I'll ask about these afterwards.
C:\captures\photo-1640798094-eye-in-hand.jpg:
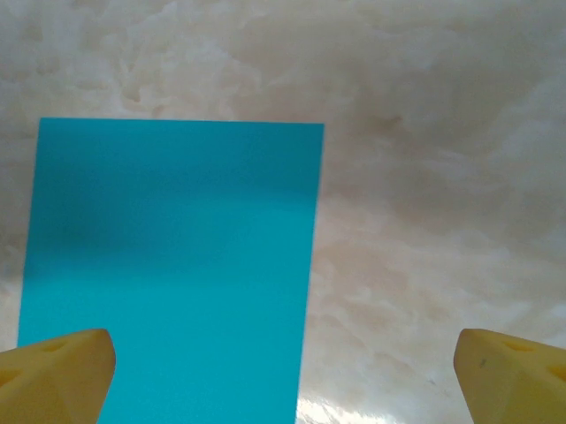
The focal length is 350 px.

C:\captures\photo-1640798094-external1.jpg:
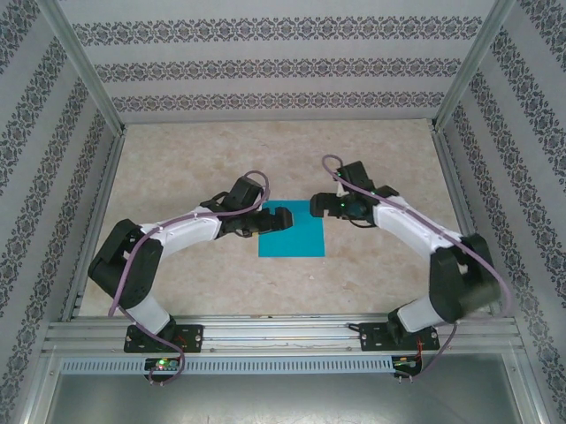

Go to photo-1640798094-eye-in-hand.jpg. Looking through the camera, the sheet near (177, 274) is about 0.203 metres away.
